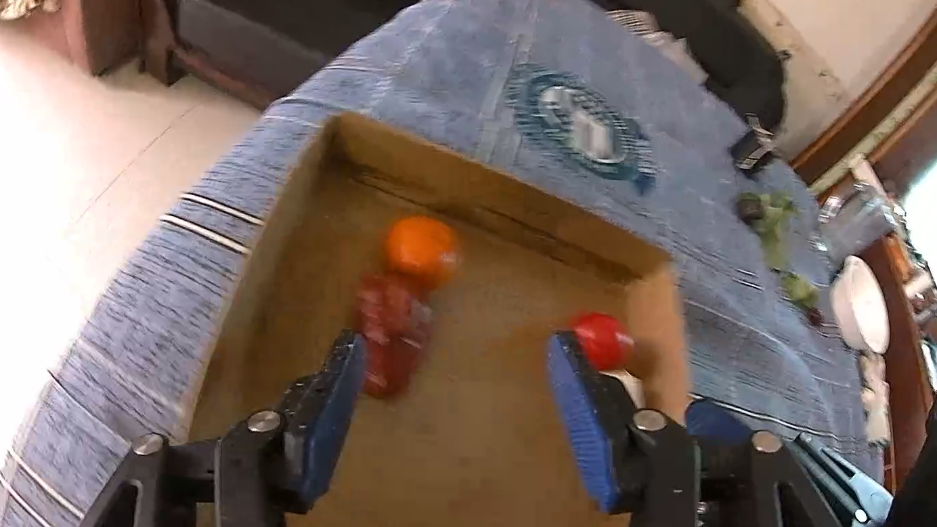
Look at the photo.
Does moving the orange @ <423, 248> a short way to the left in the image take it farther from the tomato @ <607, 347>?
Yes.
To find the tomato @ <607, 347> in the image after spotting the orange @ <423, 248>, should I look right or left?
Right.
